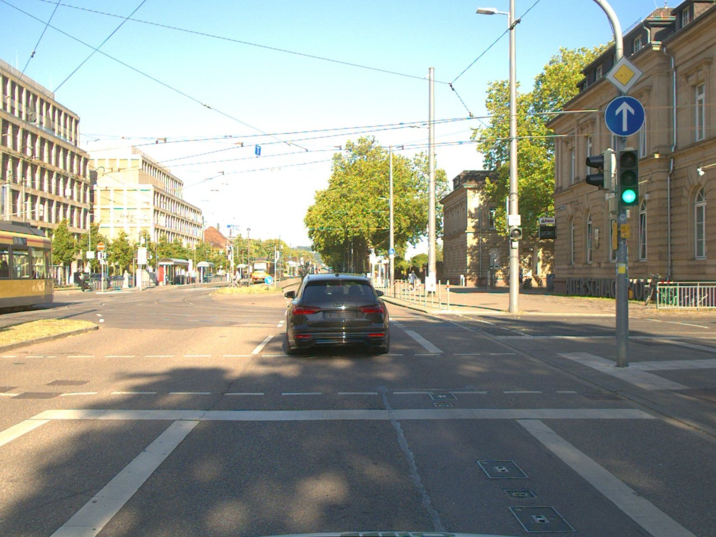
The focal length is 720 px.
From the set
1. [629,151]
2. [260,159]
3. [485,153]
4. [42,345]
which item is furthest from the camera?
[485,153]

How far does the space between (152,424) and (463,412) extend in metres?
3.24

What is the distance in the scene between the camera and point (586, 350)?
1313cm

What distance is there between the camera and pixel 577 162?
132ft

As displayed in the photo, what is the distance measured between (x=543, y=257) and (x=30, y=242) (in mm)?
54436

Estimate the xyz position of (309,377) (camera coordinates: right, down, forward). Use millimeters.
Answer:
(-694, 1492, 10452)

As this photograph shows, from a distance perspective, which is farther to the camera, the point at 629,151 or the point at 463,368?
the point at 629,151

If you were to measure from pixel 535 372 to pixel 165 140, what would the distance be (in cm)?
1449

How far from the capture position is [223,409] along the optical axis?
799 centimetres

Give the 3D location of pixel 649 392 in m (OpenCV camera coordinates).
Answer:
(3.62, 1.47, 8.98)

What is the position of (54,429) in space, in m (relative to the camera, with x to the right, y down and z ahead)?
(-2.88, 1.46, 6.86)

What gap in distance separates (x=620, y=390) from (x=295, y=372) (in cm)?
458

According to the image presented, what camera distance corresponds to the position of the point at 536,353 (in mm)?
12973

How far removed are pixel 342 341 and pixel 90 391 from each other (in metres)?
4.22

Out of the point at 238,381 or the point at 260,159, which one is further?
the point at 260,159

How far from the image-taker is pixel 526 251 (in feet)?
246

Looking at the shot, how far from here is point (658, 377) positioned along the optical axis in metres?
10.0

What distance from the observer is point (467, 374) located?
34.6ft

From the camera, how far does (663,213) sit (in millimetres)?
30237

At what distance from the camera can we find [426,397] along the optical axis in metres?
8.71

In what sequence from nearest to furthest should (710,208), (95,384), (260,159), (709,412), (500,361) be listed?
(709,412) < (95,384) < (500,361) < (260,159) < (710,208)

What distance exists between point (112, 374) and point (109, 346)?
13.6 feet

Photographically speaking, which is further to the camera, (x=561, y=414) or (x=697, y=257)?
(x=697, y=257)
